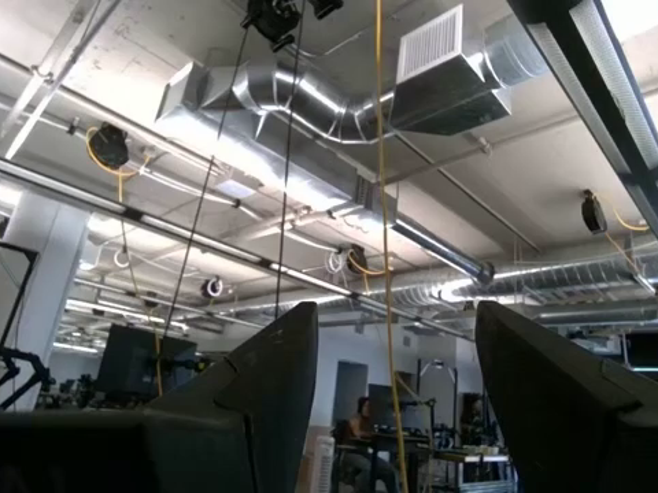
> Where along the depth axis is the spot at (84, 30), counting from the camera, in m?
The spot at (84, 30) appears at a camera distance of 2.30 meters.
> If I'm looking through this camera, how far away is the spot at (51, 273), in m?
The z-distance from the camera to the spot at (51, 273) is 3.60 meters.
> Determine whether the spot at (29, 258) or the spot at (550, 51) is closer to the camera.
Depth-wise, of the spot at (29, 258) and the spot at (550, 51), the nearer is the spot at (550, 51).
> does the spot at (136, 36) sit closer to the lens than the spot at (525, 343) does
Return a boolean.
False
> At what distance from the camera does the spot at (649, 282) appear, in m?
Seen from the camera, the spot at (649, 282) lies at a depth of 4.26 meters.
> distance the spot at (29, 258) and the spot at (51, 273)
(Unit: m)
Straight-line distance, the spot at (29, 258) to the spot at (51, 273): 0.19 meters.
